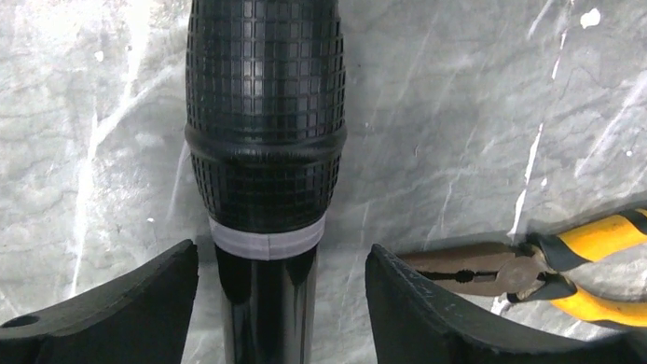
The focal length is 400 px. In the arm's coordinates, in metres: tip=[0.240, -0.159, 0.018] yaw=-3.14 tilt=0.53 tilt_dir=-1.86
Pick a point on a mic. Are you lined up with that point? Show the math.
Mic: at (266, 97)
Where the gripper would land: (281, 249)
Offset right in the picture ≈ -0.007 m
Offset up in the picture ≈ 0.059 m
Picture right, in the arm's axes = (cos(yaw), sin(yaw)) = (cos(-3.14), sin(-3.14)) = (-1.000, -0.002)
Picture up, in the arm's axes = (-sin(yaw), cos(yaw)) = (0.002, -1.000)
Move = offset right · picture right + offset up · picture up = -0.007 · (-1.000, -0.002) + 0.059 · (0.002, -1.000) = (0.007, -0.059) m
New position = tip + move = (0.240, -0.159) + (0.007, -0.059) = (0.247, -0.218) m
Distance to move = √(0.007² + (-0.059)²) = 0.059 m
Lined up (within 0.02 m)? 0.059 ≥ 0.02, so no
